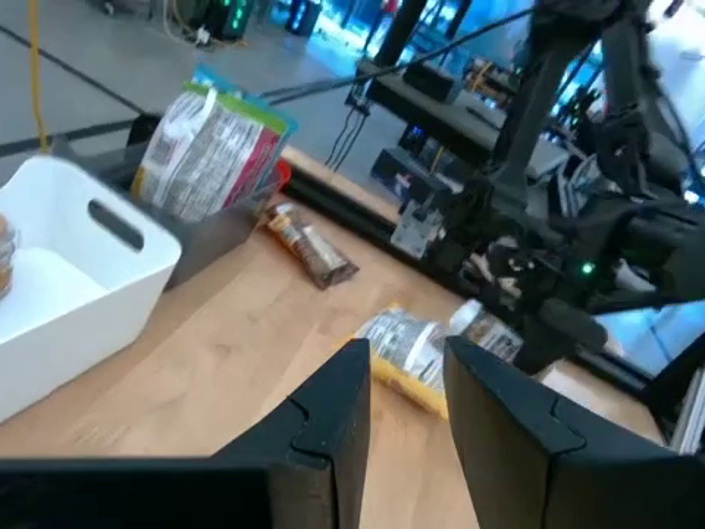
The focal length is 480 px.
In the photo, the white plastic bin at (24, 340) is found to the left of the gripper.
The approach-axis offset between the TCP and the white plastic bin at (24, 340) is 4.4in.
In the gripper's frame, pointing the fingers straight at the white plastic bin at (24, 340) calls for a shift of 7.0in to the left and 2.3in down.
